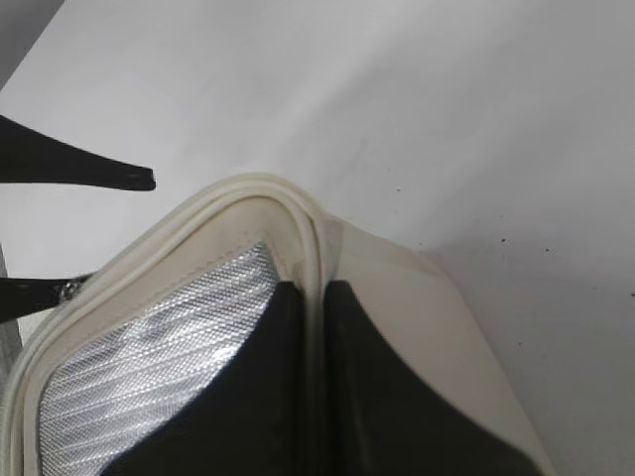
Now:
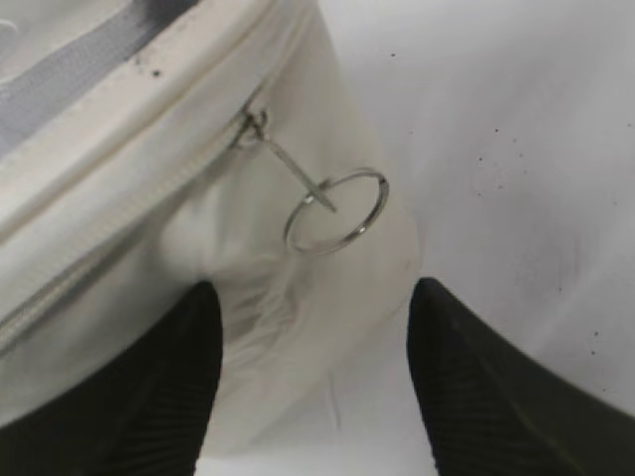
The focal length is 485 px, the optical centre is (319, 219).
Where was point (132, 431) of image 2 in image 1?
on the gripper
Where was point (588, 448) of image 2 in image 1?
on the gripper
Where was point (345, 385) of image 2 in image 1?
out of view
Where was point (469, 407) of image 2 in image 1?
on the gripper
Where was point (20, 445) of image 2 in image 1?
on the gripper
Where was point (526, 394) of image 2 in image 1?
on the gripper
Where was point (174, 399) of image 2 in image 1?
on the gripper
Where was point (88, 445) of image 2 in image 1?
on the gripper
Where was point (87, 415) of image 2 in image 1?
on the gripper
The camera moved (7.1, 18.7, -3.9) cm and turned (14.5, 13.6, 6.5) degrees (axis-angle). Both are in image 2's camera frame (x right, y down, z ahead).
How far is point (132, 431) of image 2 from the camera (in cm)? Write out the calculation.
Match in image 1: it moves with the camera, so can't triangulate
Depth by eye ≈ 6.8 cm
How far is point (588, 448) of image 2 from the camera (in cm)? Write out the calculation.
Match in image 1: it moves with the camera, so can't triangulate
Depth by eye ≈ 5.8 cm
